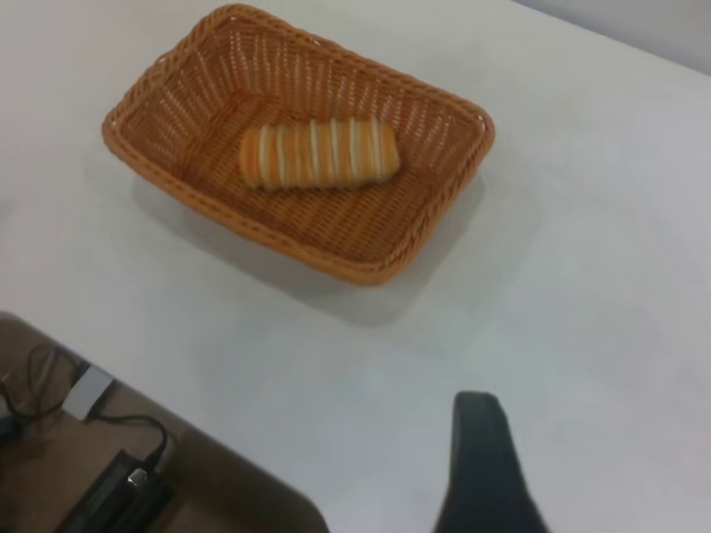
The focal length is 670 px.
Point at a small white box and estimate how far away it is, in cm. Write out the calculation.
Location: (86, 390)
Opposite edges: (75, 384), (98, 400)
Span in pixels = √((98 − 75)² + (400 − 384)²) = 28 px
Physical span ≈ 6.3 cm
Depth = focal length × physical span / span in pixels = 670 × 6.3 / 28 = 150.8 cm
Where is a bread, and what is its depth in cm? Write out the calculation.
Location: (319, 153)
Opposite edges: (239, 157), (398, 150)
Span in pixels = √((398 − 239)² + (157 − 150)²) = 159 px
Physical span ≈ 14.2 cm
Depth = focal length × physical span / span in pixels = 670 × 14.2 / 159 = 59.8 cm
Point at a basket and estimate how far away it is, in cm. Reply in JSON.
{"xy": [144, 121], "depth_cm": 59.9}
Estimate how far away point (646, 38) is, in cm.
72.8
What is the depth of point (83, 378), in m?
1.474
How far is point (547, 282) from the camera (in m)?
0.595
